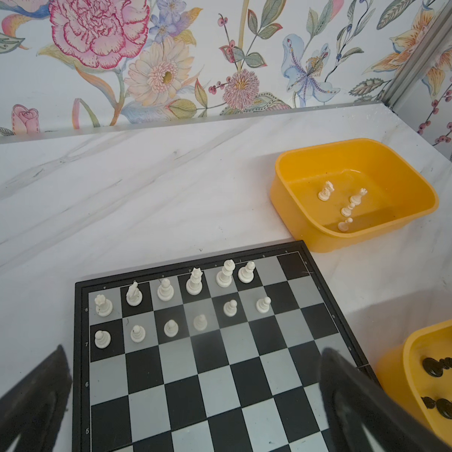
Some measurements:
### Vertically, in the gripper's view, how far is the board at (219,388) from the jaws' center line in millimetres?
175 mm down.

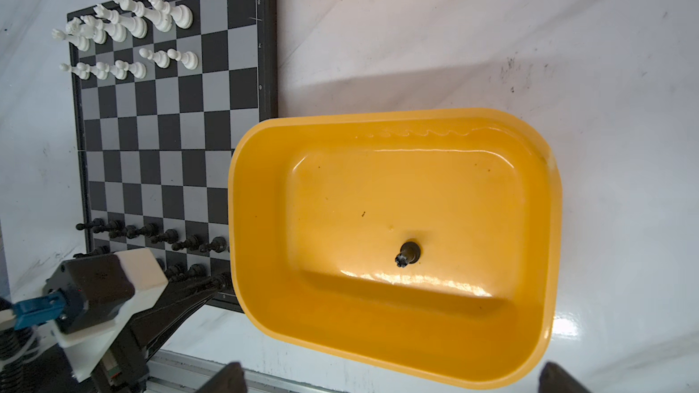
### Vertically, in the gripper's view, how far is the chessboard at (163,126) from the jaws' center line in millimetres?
13 mm up.

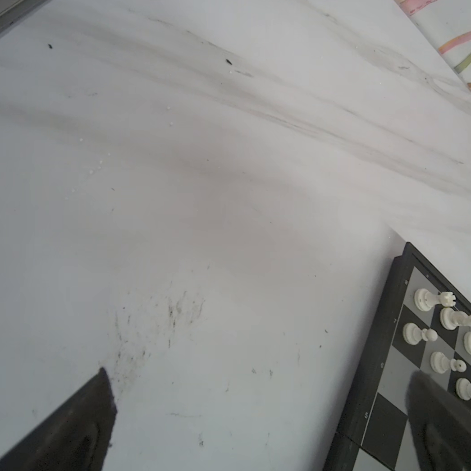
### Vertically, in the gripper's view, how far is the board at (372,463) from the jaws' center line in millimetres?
149 mm down.

